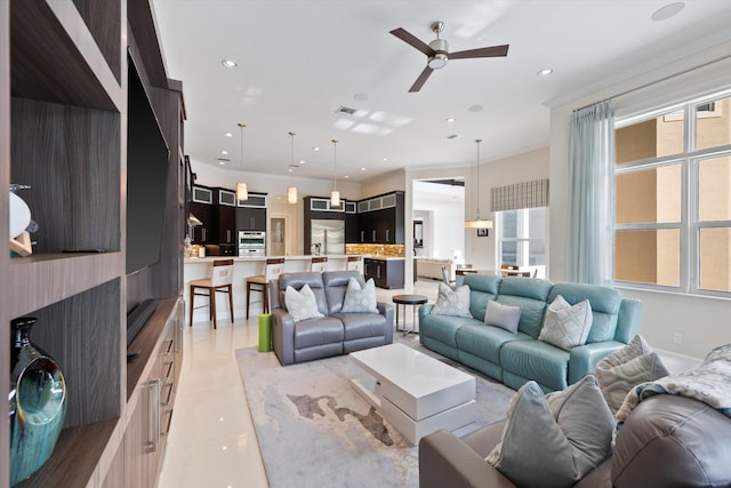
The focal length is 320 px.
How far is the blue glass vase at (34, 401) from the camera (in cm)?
64.9
